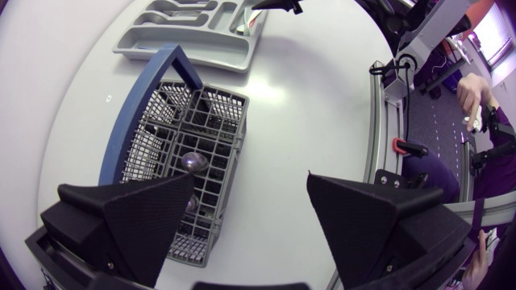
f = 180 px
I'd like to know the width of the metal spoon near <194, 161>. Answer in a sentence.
A gripper closing on the metal spoon near <194, 161> needs an opening of about 3.0 centimetres.
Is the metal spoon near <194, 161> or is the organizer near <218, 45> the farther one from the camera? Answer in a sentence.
Between the metal spoon near <194, 161> and the organizer near <218, 45>, the more distant from the lens is the organizer.
